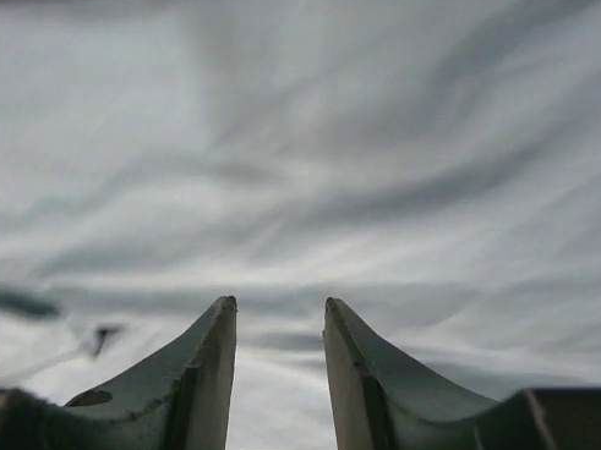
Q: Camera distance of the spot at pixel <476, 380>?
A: Looks like 22cm.
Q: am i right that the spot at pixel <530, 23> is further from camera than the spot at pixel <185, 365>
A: Yes
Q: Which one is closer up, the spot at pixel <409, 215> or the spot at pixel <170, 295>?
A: The spot at pixel <409, 215> is closer to the camera.
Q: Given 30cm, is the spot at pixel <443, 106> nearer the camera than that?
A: Yes
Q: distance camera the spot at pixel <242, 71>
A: 16cm.
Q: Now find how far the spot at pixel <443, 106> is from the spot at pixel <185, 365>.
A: It comes to 12cm.
